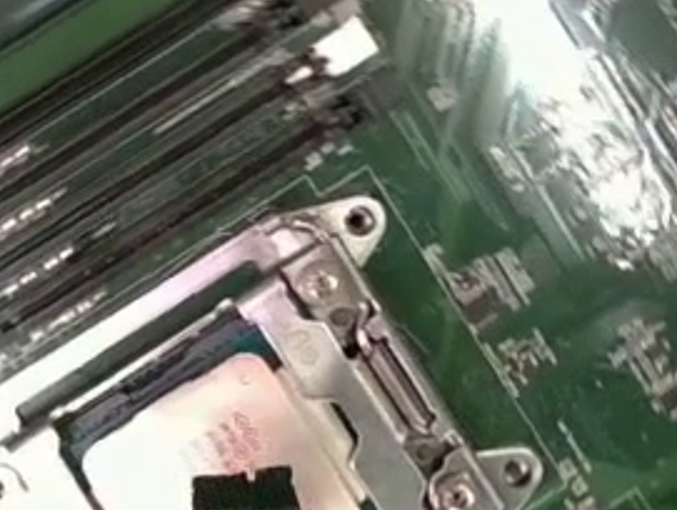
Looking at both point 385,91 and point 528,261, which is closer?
point 385,91

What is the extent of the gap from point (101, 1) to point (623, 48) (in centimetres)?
9.9

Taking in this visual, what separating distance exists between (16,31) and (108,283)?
0.163 ft

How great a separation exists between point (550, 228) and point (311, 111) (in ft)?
0.167

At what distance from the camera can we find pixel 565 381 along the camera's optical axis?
199 millimetres

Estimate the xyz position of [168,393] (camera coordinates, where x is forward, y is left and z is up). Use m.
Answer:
(0.180, 0.031, -0.025)

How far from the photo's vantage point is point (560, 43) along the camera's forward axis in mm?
191

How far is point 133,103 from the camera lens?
0.583 ft

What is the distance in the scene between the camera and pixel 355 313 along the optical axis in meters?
0.186

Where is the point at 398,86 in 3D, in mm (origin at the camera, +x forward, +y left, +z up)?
(187, -11, 32)

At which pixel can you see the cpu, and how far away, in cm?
[201,433], 18.1 cm

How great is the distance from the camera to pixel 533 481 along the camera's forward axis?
0.652 feet

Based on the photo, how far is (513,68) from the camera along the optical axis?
0.625 feet

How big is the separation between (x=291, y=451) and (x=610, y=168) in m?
0.080

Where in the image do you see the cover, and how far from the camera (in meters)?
[385, 381], 0.187 meters

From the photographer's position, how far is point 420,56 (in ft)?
0.614

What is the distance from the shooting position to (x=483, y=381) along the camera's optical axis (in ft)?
0.645

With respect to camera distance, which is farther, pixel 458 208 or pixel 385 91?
pixel 458 208
